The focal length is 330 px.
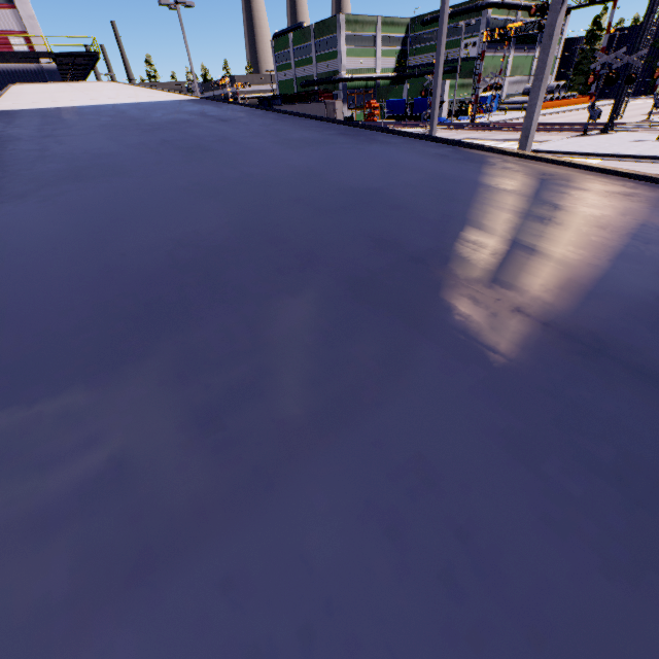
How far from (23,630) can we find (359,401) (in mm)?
425

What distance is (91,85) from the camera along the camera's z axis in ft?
28.5

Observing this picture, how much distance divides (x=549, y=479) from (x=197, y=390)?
509mm

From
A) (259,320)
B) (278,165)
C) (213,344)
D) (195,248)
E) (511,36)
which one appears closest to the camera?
(213,344)

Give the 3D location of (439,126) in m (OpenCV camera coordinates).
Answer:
(13.22, -24.51, 39.72)

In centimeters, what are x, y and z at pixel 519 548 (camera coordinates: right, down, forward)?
(20, 24, 35)

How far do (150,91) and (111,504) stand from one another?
8.70 meters

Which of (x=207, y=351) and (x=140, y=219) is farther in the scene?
(x=140, y=219)

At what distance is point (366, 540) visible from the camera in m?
0.36

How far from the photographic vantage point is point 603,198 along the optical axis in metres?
1.24

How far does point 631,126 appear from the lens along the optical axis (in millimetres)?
27984

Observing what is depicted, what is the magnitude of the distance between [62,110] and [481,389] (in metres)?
5.51

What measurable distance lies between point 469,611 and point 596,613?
120mm

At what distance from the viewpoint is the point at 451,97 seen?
176 ft

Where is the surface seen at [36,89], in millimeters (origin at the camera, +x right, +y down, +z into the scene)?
(-6921, -5681, 7785)

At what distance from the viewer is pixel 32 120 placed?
320 centimetres

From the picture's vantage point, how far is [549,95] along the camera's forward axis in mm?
58062

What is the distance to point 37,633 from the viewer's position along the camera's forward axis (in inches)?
12.0

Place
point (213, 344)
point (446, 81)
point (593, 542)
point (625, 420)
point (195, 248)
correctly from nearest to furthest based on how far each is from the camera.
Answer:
point (593, 542), point (625, 420), point (213, 344), point (195, 248), point (446, 81)

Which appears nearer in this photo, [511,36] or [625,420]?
[625,420]

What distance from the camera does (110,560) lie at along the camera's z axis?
349 mm

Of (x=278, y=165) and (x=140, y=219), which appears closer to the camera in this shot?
(x=140, y=219)

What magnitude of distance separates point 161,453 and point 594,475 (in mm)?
562
